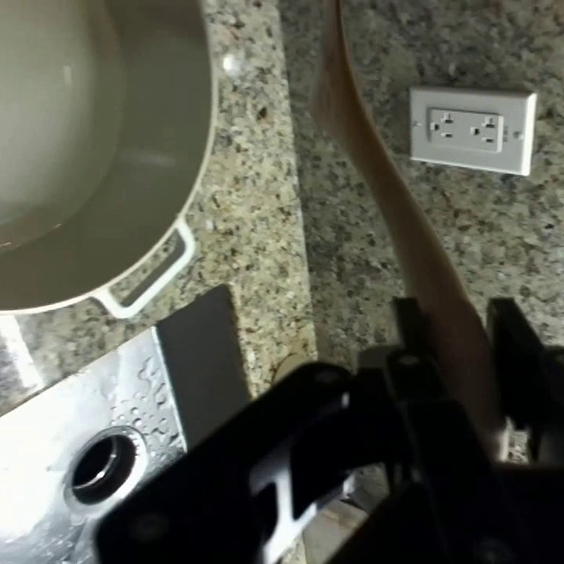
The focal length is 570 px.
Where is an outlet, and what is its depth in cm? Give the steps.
Position in the image: (471, 124)
Endpoints: (411, 126), (532, 135)
Size in the image = sqrt((532 - 411)^2 + (135 - 126)^2) = 121 px
Real size ≈ 11.1 cm
Depth = focal length * real size / size in the image = 570 * 11.1 / 121 = 52.3 cm
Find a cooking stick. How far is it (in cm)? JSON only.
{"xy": [460, 343], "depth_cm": 15.0}
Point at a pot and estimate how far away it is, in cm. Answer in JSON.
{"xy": [32, 103], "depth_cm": 37.6}
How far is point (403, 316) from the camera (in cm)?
15.5
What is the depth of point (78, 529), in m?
0.71
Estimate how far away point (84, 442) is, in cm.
68.8
